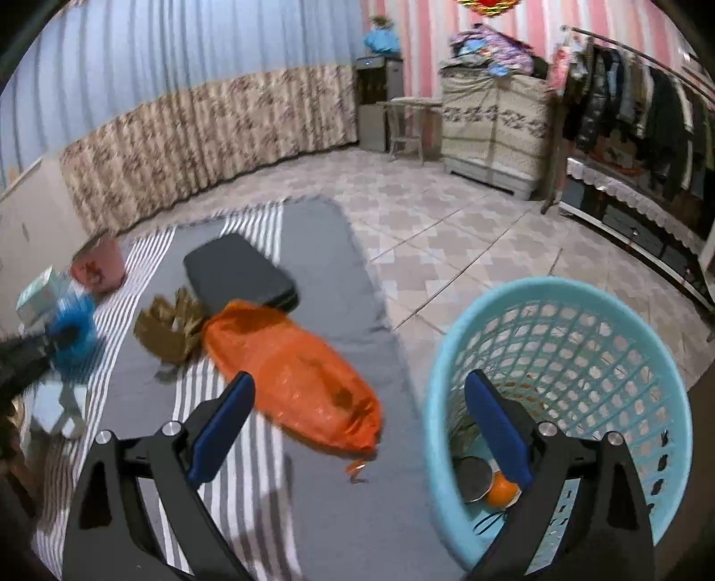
* **the point at column 227, row 187 distance from viewpoint:** 2012 millimetres
* **range to the point at column 153, row 397:** 155 millimetres
* **est. distance the point at column 153, row 397 to the point at column 423, row 286:** 891 millimetres
